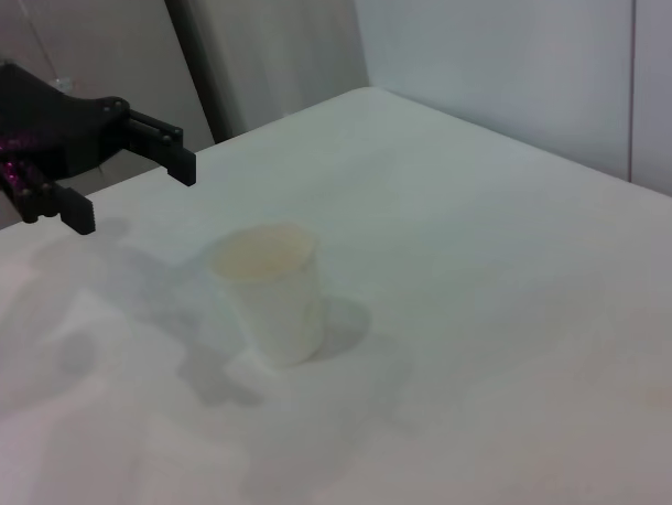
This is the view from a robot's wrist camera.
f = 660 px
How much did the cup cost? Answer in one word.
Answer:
Unknown.
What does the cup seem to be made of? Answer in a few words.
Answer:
Probably paper.
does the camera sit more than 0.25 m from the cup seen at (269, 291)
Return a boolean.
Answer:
True
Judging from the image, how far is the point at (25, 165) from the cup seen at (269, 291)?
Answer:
Approx. 0.156 m
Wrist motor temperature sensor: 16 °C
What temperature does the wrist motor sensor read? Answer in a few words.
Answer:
16 °C.
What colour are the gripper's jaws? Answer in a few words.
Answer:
Black.
